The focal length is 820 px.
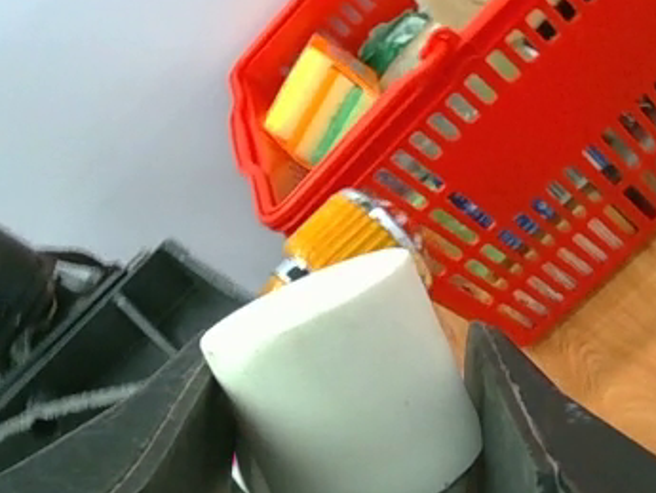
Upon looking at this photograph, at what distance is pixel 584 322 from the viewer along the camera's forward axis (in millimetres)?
588

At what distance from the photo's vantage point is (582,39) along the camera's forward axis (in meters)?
0.473

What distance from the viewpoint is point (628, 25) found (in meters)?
0.475

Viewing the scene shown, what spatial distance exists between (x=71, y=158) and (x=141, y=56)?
122 millimetres

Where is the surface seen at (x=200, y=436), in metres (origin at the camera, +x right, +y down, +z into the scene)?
(-0.018, 0.026, 0.114)

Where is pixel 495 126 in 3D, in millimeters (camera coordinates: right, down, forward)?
(102, -73, 492)

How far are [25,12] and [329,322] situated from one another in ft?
2.240

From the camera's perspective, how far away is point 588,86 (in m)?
0.491

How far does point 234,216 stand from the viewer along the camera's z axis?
0.835 metres

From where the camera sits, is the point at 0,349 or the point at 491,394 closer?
the point at 491,394

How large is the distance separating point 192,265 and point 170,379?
132 millimetres

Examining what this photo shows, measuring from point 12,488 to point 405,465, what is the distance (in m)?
0.057

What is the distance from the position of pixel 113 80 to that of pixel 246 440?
0.675m

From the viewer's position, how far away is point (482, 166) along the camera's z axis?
50.5 centimetres

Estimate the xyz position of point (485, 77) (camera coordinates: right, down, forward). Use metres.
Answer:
(0.093, -0.099, 0.473)

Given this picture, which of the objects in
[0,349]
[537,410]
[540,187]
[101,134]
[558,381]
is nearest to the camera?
[537,410]

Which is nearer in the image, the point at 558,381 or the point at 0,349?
the point at 0,349

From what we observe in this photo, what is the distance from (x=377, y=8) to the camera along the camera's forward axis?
0.728 meters

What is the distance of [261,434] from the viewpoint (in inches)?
4.75

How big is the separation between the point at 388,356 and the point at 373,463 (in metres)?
0.016

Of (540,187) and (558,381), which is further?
(558,381)

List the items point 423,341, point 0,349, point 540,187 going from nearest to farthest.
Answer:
point 423,341 < point 0,349 < point 540,187

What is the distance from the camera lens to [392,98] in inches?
17.95
